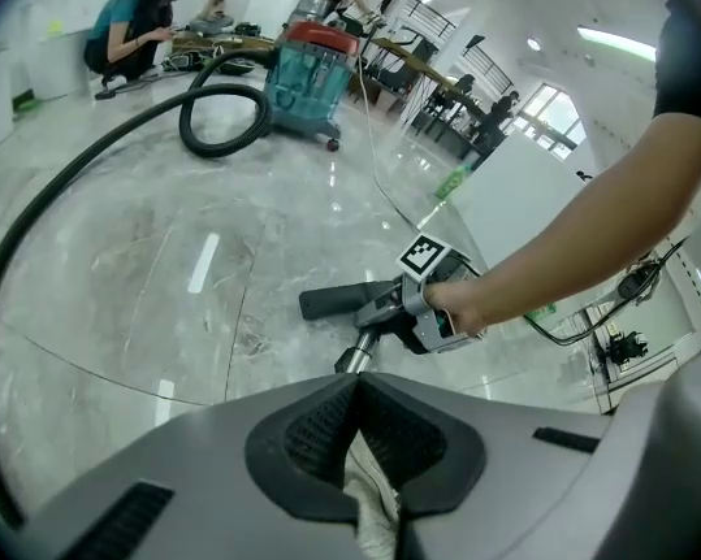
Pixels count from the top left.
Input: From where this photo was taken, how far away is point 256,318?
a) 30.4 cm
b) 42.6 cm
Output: a
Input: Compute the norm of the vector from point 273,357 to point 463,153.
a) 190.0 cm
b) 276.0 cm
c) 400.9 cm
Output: c
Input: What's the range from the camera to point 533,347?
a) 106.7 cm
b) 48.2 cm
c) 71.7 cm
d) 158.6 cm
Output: c
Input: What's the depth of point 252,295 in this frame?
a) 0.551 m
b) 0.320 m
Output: b
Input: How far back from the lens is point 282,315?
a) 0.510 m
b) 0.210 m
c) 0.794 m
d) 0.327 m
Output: d
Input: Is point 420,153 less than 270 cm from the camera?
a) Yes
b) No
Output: a
